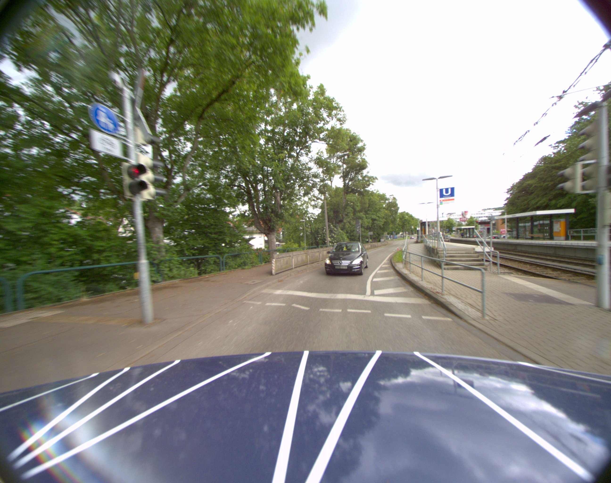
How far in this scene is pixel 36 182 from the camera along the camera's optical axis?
7.05 m

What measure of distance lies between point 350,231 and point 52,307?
1526 inches

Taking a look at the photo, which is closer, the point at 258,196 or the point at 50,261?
the point at 50,261

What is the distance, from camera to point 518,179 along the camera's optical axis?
53.8 meters

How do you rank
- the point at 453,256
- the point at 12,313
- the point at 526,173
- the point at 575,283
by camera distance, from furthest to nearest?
the point at 526,173 > the point at 453,256 > the point at 575,283 > the point at 12,313

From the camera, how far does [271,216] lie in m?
14.8

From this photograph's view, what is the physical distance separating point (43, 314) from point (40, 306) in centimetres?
57

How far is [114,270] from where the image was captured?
636cm

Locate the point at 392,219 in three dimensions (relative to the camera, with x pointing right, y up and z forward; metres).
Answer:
(22.31, 6.41, 55.70)

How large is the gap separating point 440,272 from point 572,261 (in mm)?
11835

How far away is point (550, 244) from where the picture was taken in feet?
57.3

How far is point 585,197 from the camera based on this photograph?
14.0 ft

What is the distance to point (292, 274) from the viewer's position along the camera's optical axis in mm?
10292

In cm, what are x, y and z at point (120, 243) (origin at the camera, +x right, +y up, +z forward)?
(-685, 1, 789)

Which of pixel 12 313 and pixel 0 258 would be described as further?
pixel 0 258

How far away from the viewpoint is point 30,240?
17.9 ft

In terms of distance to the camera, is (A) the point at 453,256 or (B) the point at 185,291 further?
(A) the point at 453,256

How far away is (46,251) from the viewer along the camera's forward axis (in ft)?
19.4

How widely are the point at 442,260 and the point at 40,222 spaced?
14654 mm

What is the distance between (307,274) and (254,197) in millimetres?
8419

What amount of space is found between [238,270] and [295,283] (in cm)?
412

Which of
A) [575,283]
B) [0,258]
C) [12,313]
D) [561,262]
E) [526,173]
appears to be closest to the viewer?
[12,313]

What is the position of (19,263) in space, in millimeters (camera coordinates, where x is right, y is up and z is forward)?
(-7370, -490, 5503)
